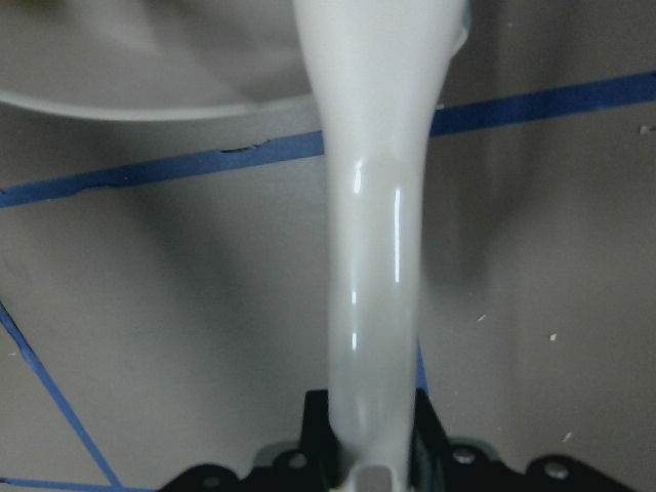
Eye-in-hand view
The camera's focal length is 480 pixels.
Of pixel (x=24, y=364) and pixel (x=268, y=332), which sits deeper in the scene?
Pixel (x=24, y=364).

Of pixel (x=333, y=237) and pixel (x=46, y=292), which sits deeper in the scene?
Pixel (x=46, y=292).

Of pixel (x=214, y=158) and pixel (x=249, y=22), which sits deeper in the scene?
Pixel (x=214, y=158).

